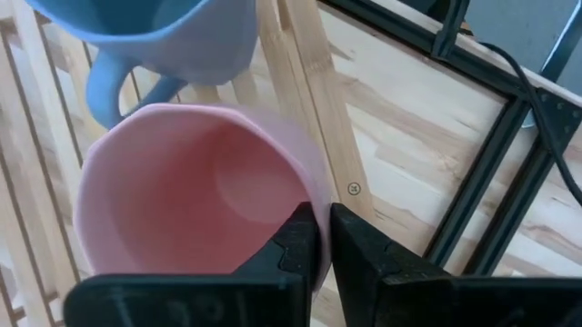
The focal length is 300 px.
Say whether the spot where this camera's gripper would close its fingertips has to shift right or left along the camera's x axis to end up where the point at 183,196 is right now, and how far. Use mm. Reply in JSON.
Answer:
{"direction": "left", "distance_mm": 63}

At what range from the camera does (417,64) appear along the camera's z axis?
0.362m

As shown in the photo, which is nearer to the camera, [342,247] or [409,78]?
[342,247]

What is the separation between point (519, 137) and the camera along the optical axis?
0.355 m

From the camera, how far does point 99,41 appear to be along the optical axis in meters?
0.101

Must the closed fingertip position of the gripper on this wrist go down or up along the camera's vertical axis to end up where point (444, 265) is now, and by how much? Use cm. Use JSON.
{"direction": "down", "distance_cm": 10.7}

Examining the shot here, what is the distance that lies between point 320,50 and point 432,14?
9.34 inches

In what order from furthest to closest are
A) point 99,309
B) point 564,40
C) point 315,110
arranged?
point 564,40 → point 315,110 → point 99,309

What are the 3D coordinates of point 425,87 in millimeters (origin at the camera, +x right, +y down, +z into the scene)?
(163, -95, 364)

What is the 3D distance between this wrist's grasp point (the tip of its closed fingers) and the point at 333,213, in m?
0.012

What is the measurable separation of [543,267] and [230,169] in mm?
419

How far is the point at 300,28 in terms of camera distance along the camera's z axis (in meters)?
0.206

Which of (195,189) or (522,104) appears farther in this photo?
(522,104)

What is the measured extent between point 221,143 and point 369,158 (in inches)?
10.44

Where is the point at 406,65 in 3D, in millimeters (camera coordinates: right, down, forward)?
(139, -122, 363)

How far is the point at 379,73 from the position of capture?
14.37 inches

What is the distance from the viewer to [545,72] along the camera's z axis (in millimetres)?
1055

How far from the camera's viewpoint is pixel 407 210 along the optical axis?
0.371m

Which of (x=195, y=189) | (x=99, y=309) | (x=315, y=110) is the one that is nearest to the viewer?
(x=99, y=309)

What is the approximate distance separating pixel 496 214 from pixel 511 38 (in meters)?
1.022

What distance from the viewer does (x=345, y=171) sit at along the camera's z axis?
212 millimetres

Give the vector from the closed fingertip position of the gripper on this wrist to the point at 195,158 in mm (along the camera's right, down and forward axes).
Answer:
(-57, -21, 29)

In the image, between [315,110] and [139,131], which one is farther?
[315,110]

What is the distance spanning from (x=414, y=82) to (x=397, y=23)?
0.238 feet

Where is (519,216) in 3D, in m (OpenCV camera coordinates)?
(0.272, 0.063, 0.351)

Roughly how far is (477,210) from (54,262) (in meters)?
0.445

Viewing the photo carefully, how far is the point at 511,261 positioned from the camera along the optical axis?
360 mm
